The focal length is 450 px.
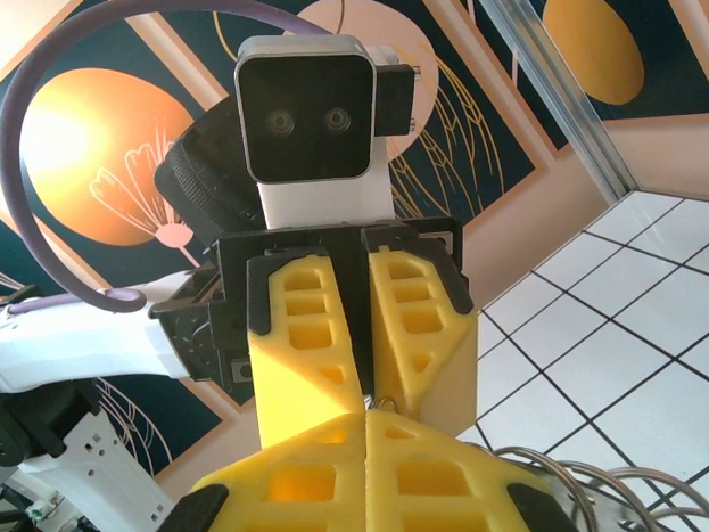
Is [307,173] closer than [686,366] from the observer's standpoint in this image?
Yes

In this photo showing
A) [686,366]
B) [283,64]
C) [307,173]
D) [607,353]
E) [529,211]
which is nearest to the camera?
[283,64]

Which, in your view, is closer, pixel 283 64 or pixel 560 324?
pixel 283 64

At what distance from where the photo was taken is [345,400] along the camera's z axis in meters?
0.097

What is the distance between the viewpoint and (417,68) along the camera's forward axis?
0.685 meters

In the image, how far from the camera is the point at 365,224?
16.3 cm

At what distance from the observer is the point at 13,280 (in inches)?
28.06

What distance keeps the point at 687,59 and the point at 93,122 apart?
30.12 inches

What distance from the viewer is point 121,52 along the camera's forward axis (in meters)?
0.641

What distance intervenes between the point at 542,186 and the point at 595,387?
1.277 feet

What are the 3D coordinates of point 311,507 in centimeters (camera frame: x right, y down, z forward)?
(-0.6, 3.2, 5.8)

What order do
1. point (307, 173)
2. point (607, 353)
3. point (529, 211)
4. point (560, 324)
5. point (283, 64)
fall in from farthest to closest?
1. point (529, 211)
2. point (560, 324)
3. point (607, 353)
4. point (307, 173)
5. point (283, 64)

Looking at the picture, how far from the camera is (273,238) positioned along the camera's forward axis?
0.160m

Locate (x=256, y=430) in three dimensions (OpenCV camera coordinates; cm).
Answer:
(-18.1, 30.3, 82.7)

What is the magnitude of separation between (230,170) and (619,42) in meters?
0.551

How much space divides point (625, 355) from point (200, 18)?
2.286 ft

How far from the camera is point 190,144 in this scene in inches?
8.56

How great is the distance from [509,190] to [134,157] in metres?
0.596

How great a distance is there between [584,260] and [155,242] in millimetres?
656

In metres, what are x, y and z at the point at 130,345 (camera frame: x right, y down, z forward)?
(-0.149, 0.053, 0.297)

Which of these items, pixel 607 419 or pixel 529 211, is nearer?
pixel 607 419

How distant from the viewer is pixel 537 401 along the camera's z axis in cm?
50.2

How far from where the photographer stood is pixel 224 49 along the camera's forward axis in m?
0.654
